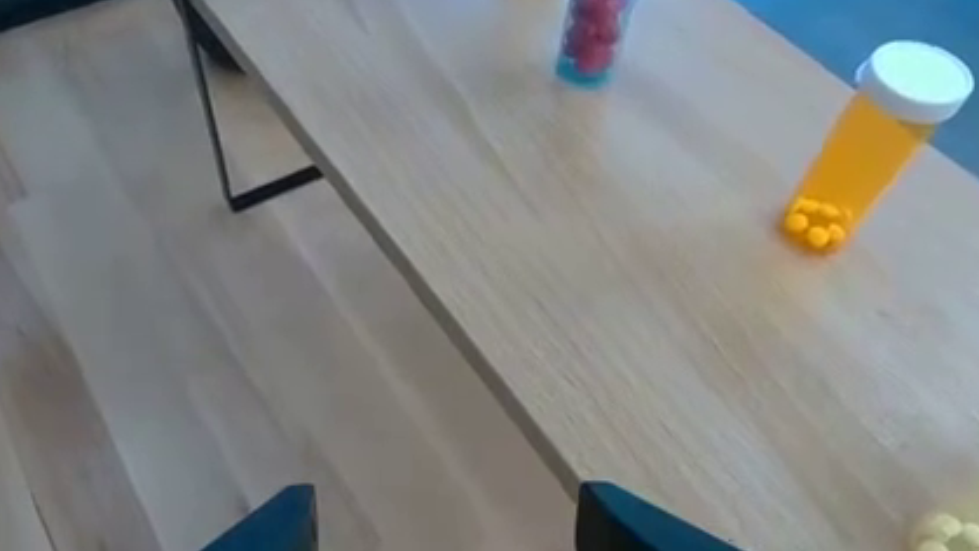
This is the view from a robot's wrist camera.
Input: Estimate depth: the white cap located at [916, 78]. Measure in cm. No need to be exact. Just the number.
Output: 20
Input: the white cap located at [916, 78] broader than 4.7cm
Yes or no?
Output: No
